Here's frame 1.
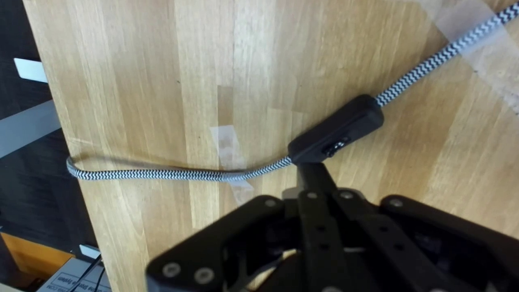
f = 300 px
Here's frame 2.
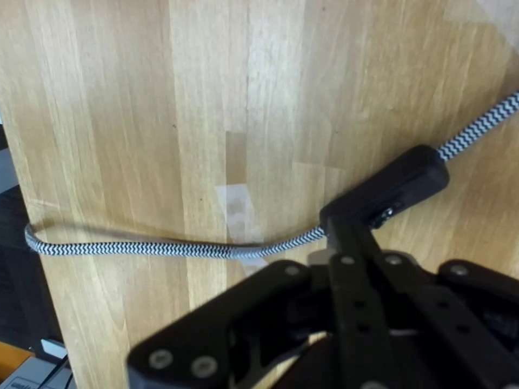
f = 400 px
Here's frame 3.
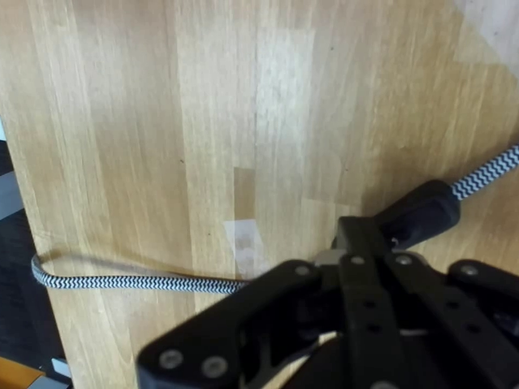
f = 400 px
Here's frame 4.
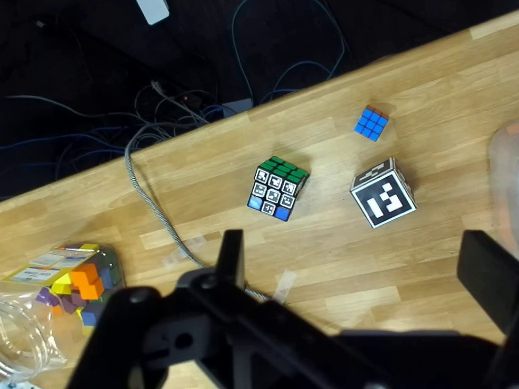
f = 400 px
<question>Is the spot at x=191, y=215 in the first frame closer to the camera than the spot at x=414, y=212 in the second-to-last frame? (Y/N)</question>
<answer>N.</answer>
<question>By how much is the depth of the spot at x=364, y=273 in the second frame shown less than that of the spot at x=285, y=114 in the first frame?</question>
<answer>7.0 cm.</answer>
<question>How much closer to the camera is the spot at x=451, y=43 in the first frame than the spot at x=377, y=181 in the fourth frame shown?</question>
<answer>30.8 cm.</answer>
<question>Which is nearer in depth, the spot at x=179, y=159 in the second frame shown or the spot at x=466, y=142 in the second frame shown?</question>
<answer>The spot at x=466, y=142 in the second frame shown.</answer>
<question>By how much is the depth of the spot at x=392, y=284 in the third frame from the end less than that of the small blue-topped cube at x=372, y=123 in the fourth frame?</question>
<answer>34.6 cm.</answer>
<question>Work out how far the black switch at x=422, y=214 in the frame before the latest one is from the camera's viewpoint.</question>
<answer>15.4 cm.</answer>
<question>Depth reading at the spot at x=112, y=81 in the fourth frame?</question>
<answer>141.6 cm.</answer>
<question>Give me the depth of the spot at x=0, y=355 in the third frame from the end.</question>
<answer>178.5 cm.</answer>
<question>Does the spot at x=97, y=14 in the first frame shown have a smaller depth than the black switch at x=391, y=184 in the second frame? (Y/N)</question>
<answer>N.</answer>
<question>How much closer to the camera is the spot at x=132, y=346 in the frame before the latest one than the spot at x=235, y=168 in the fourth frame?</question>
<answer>28.4 cm.</answer>
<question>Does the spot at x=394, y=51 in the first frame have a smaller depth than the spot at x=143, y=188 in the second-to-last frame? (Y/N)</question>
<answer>Y.</answer>
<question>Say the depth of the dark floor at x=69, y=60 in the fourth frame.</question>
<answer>144.2 cm.</answer>
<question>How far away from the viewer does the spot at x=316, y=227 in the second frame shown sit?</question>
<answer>19.4 cm.</answer>
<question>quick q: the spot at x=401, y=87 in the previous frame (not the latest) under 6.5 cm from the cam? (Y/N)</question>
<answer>N.</answer>
